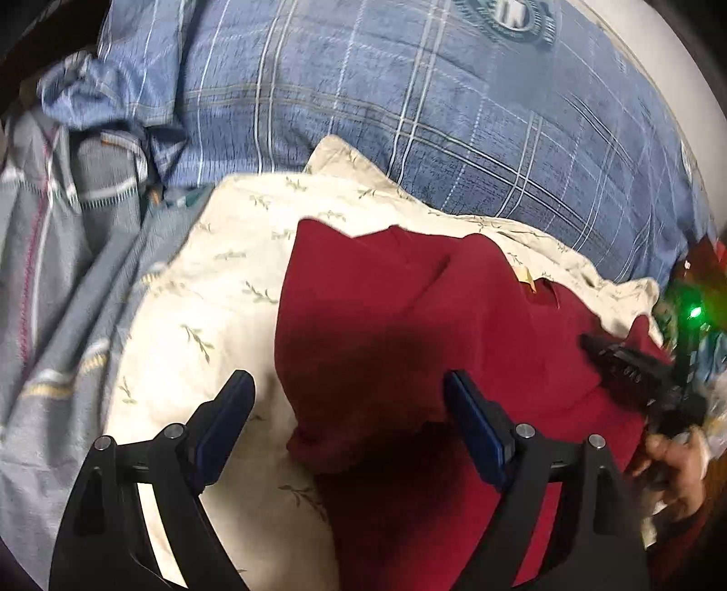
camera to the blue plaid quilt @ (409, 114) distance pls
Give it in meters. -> 0.231 meters
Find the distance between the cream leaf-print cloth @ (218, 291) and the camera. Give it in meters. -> 0.153 meters
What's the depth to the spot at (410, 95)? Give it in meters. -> 0.221 meters
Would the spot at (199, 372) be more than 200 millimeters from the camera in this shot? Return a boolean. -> false
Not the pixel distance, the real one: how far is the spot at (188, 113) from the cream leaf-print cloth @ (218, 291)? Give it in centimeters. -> 22.2 centimeters
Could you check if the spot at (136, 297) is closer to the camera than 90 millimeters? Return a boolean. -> false
